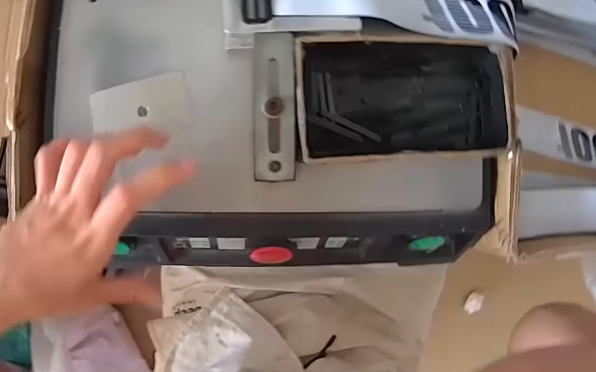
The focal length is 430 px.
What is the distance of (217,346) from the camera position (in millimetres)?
443

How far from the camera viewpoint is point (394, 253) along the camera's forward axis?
0.40 m

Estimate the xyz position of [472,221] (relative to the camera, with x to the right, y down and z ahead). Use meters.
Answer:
(0.152, 0.031, 0.349)

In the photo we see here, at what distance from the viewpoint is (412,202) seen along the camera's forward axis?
0.33 meters

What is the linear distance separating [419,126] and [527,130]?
19.6 centimetres

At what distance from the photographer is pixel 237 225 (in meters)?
0.34

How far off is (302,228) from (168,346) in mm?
235

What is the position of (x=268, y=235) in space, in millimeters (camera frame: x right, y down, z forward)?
(-24, 42, 353)

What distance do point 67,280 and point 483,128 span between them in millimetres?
334

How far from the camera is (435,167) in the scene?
1.070 feet

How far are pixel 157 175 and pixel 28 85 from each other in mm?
164

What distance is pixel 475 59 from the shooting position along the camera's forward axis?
0.34 meters

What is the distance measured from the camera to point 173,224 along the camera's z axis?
353 mm

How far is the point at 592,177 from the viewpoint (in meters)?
0.43

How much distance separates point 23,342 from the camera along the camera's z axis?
2.821 feet

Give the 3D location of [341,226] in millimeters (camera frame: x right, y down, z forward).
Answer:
(36, 33, 351)
